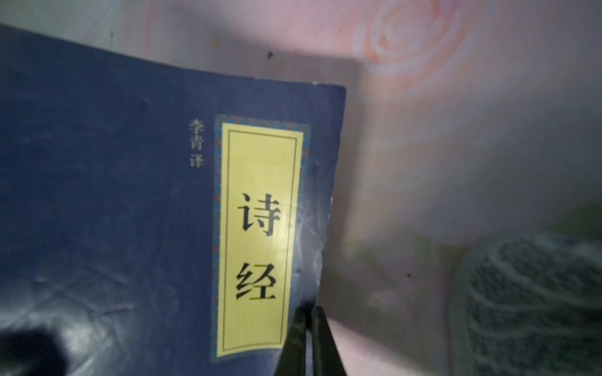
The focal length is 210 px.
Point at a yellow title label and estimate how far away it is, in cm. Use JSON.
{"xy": [256, 234], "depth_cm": 7.8}
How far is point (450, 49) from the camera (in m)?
0.072
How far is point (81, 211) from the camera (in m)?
0.067
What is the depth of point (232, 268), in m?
0.079
